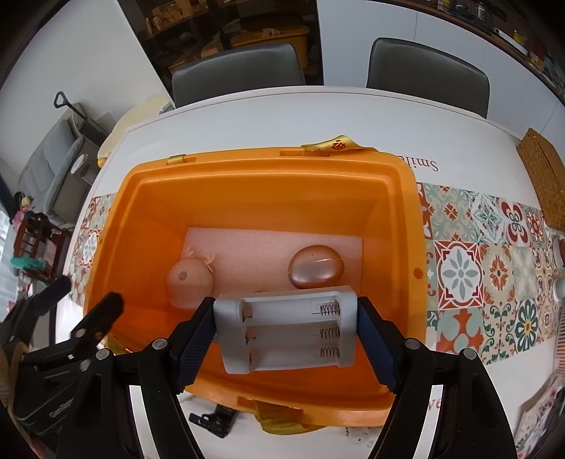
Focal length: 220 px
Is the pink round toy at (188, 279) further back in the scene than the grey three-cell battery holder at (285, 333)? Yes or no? Yes.
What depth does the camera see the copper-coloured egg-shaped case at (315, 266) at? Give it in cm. That's 23.9 cm.
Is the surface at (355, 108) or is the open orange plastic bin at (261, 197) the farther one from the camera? I think the surface at (355, 108).
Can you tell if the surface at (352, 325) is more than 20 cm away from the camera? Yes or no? No.
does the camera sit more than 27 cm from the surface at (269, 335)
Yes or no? No.
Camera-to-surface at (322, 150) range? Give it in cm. It's about 15.8 cm away.
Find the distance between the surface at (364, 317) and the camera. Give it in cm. It's roughly 9.6 cm from the lens.
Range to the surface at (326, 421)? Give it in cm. I'd say 9.4 cm.
